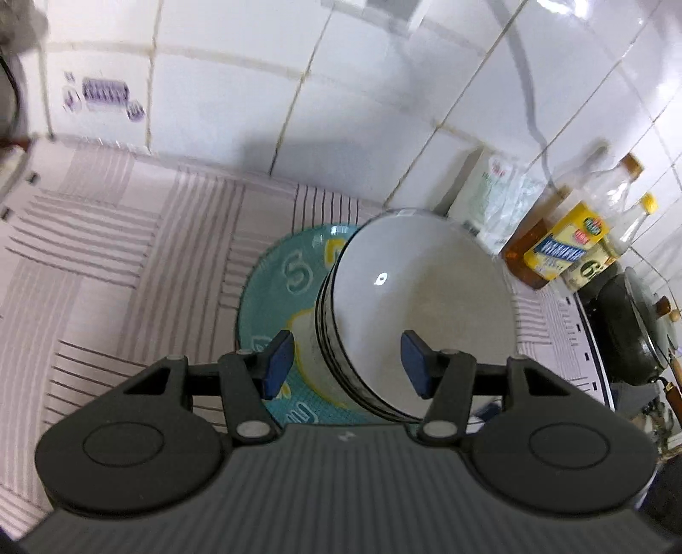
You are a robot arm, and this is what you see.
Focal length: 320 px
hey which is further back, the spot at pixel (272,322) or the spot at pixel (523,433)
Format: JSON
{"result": "spot at pixel (272,322)"}
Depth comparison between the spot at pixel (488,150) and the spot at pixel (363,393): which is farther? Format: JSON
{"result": "spot at pixel (488,150)"}
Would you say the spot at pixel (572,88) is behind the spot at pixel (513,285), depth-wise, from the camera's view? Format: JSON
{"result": false}
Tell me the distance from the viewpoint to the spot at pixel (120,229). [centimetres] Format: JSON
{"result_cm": 23.5}
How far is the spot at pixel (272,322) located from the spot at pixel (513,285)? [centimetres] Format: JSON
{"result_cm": 36.3}
